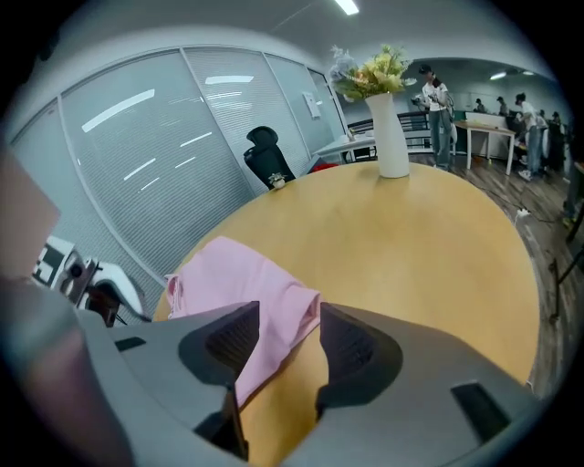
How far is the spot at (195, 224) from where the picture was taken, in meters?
The spot at (195, 224) sits about 0.94 m away.
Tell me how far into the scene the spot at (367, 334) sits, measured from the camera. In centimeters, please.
Roughly 5 cm from the viewpoint.
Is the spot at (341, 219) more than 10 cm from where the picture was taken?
Yes.
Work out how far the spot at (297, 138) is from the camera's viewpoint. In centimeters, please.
The spot at (297, 138) sits about 162 cm away.
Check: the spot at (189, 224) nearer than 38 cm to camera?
No.
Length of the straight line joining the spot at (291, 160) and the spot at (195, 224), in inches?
Roughly 52 in in a straight line.
